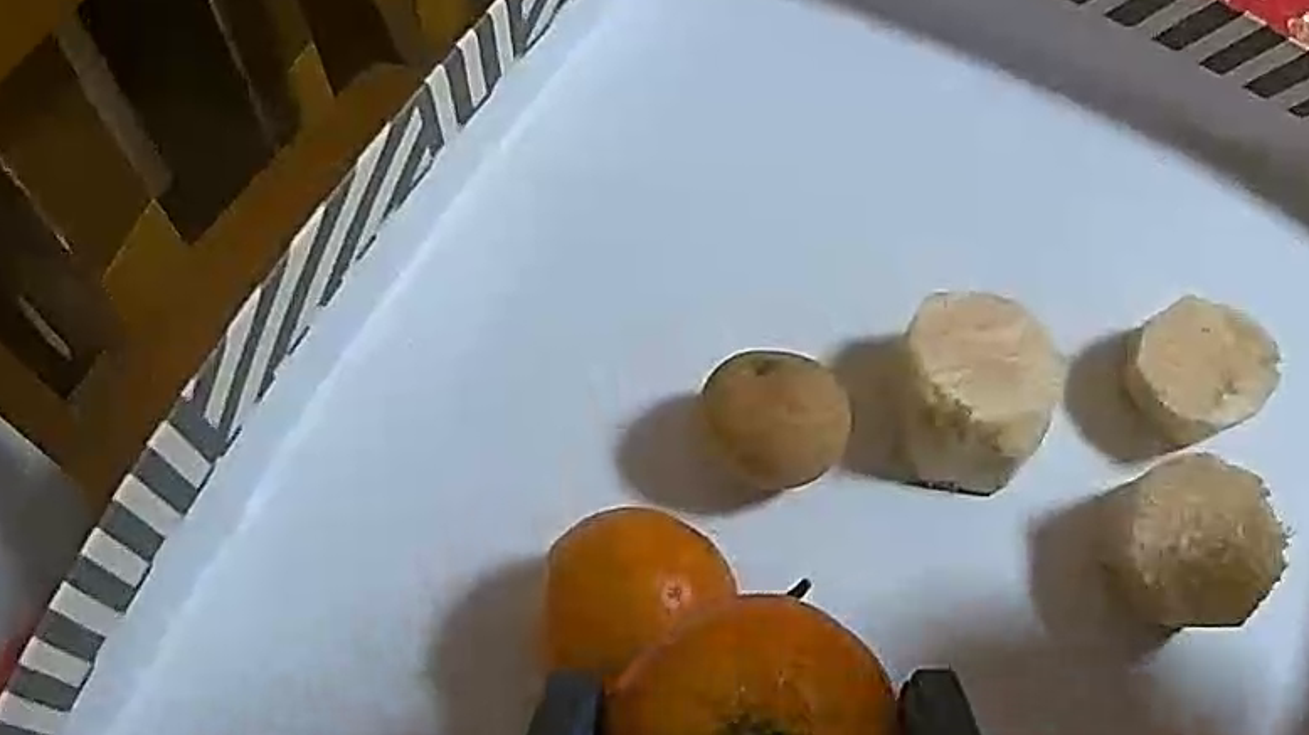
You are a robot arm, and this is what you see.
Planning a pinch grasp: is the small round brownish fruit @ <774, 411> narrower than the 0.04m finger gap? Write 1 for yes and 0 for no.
1

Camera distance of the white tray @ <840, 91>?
Around 0.228m.

